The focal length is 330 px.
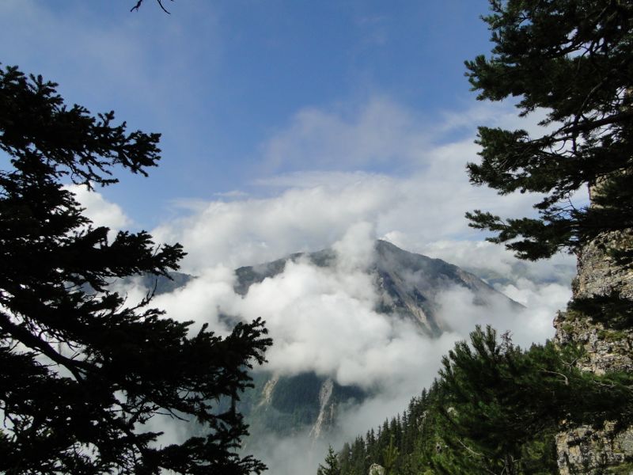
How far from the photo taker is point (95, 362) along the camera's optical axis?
189 inches

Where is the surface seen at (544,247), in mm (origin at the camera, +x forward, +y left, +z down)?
(8086, -5523, 239)

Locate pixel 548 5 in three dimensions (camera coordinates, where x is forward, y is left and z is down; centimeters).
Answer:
(708, -492, -490)

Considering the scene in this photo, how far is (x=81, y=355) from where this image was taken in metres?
4.93

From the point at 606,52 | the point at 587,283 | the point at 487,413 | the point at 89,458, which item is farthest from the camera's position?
the point at 587,283

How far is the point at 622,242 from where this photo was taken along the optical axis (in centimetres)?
1460

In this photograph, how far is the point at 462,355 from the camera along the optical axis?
474 inches

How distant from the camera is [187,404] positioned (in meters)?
5.07

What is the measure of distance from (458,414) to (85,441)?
13.0 m

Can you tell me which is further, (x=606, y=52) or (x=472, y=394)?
(x=472, y=394)

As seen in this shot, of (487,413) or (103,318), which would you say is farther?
(487,413)

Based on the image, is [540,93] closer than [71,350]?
No

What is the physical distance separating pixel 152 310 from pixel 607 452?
737 inches

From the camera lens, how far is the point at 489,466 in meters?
15.0

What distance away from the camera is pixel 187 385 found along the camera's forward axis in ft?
16.8

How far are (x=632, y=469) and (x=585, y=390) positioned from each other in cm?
479

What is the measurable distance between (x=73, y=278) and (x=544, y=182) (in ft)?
32.3

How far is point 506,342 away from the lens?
1352cm

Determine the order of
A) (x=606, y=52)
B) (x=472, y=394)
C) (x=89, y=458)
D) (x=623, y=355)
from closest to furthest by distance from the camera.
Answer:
1. (x=89, y=458)
2. (x=606, y=52)
3. (x=472, y=394)
4. (x=623, y=355)

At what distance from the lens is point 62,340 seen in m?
4.82

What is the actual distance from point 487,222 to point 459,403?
8395 mm

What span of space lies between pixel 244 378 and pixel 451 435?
13.7 meters

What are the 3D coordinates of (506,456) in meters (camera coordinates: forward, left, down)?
(13.25, -7.55, 8.67)
